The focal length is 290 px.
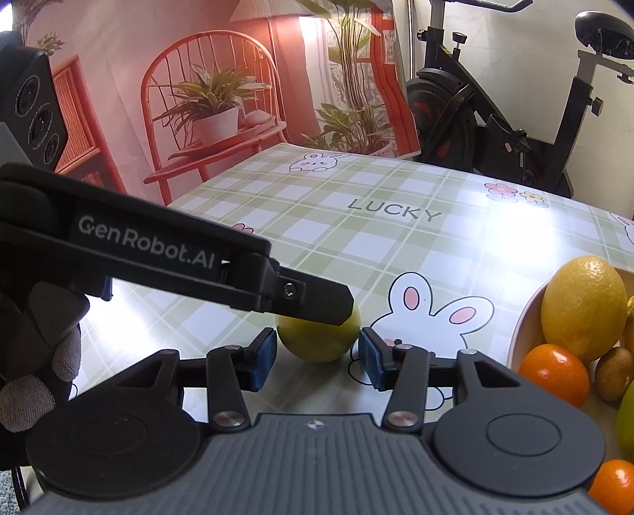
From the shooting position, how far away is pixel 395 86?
935mm

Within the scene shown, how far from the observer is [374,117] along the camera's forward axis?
37.55 inches

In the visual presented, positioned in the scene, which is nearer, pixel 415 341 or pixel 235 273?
pixel 235 273

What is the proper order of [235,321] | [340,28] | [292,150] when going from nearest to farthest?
1. [235,321]
2. [292,150]
3. [340,28]

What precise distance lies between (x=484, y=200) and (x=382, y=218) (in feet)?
0.38

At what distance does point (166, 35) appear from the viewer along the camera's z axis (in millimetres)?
512

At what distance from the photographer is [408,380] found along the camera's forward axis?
0.07 meters

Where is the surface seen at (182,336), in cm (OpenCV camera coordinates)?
(-9.4, 5.3, 19.0)

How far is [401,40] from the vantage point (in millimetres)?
1012

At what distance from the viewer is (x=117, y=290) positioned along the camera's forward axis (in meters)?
0.25

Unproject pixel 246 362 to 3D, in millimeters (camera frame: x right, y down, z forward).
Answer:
(-23, 34, 93)

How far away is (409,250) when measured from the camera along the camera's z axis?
22.2 centimetres

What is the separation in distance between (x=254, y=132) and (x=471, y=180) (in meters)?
0.68

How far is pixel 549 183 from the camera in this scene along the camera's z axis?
66.4cm

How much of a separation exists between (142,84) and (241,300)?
786 mm

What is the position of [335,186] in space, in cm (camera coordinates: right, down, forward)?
(2.3, -8.6, 33.1)

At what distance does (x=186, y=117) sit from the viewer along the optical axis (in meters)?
0.66

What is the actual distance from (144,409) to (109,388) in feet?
0.05

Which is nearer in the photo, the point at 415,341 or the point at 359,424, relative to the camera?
the point at 359,424

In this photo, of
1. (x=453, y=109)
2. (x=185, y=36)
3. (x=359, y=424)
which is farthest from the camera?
(x=453, y=109)

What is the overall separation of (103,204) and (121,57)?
80.0cm

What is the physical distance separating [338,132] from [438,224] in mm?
789

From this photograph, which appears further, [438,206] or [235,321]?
[438,206]
